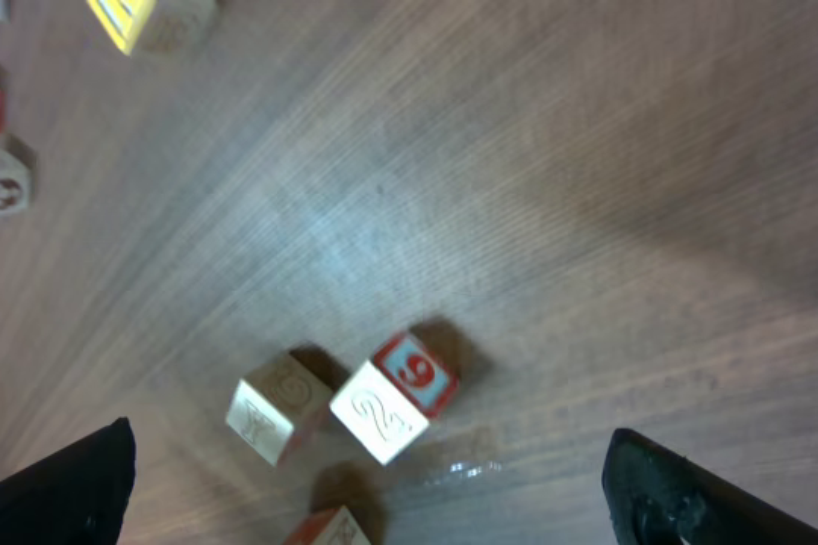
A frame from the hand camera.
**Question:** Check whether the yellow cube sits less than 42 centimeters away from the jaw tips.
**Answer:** Yes

